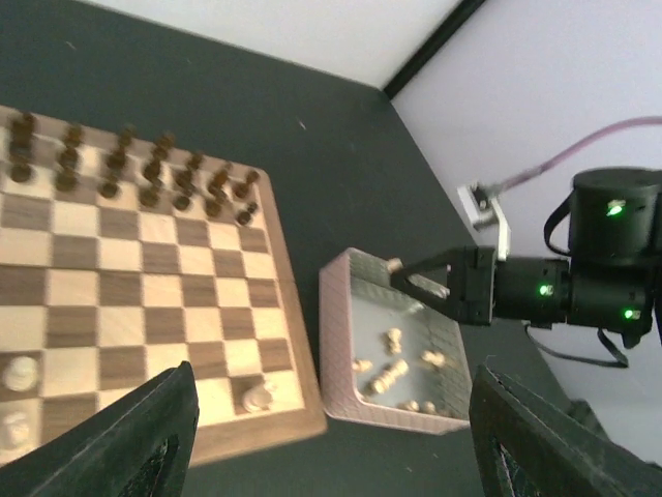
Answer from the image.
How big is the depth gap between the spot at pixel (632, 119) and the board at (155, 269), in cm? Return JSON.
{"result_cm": 29.6}
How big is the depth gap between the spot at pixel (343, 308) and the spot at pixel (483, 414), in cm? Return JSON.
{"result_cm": 32.1}
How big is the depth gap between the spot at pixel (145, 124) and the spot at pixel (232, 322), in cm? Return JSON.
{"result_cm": 8.2}
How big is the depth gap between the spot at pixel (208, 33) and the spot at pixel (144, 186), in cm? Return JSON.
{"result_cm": 24.9}
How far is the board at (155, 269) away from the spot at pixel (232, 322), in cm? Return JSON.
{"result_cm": 7.6}
